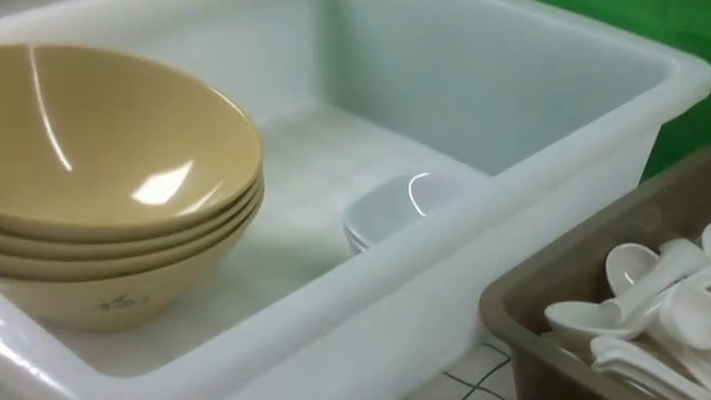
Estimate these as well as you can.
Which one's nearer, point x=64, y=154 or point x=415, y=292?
Point x=415, y=292
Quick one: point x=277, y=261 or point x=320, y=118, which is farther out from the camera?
Point x=320, y=118
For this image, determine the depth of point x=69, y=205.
26.8 inches
